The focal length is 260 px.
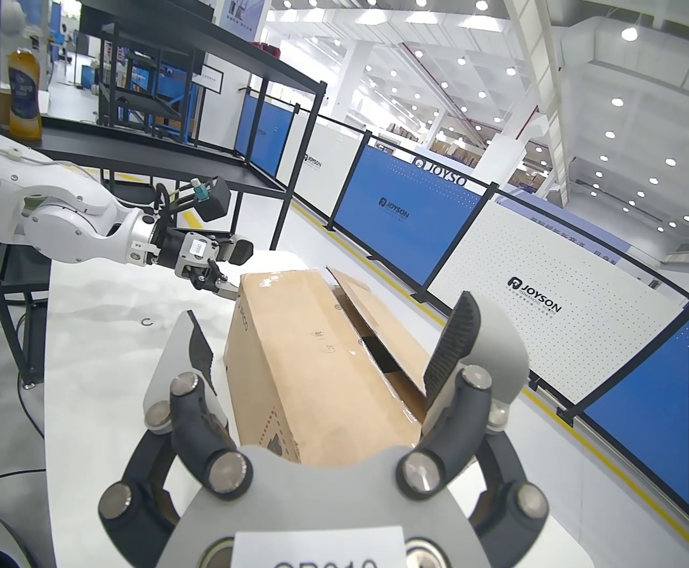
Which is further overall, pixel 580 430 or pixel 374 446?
pixel 580 430

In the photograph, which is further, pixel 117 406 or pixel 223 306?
pixel 223 306

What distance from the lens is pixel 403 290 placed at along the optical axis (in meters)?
2.543

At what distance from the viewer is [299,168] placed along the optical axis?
91.1cm

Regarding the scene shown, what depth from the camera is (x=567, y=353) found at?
71.00 inches

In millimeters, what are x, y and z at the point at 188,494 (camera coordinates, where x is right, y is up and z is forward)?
(-155, -227, 293)

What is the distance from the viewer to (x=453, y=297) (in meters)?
2.361

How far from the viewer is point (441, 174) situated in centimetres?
234.6

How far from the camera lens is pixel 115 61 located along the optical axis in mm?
1102

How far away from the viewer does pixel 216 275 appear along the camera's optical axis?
1.270ft

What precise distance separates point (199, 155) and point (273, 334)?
3.171 ft

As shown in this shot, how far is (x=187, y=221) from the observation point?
194.0 cm

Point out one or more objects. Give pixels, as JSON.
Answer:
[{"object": "bottle", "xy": [21, 91]}]

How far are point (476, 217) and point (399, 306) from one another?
101.0 centimetres

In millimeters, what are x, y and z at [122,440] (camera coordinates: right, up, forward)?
(-239, -176, 307)

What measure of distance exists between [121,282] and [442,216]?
242.0cm
